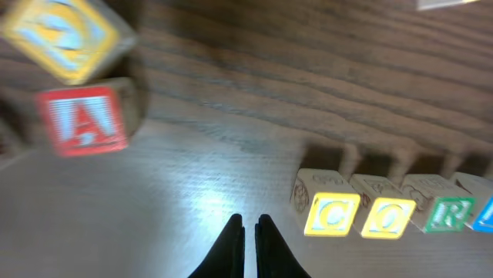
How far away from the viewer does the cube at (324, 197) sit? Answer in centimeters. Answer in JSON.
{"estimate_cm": 14.4}
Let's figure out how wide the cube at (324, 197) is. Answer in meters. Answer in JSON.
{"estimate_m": 0.043}
